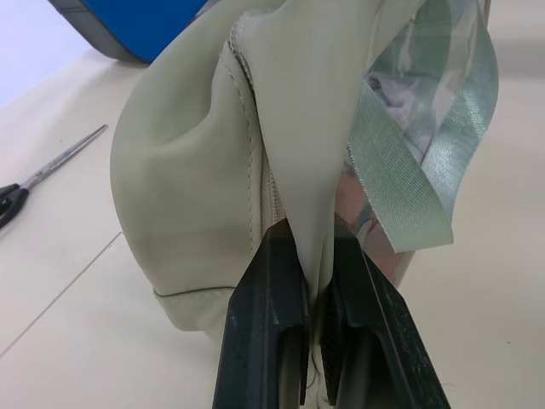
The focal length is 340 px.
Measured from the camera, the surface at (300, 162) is 66mm away.
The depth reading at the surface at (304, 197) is 65mm.
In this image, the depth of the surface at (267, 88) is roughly 73mm.
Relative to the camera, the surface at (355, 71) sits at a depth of 69mm.
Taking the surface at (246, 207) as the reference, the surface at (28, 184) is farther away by 241mm.
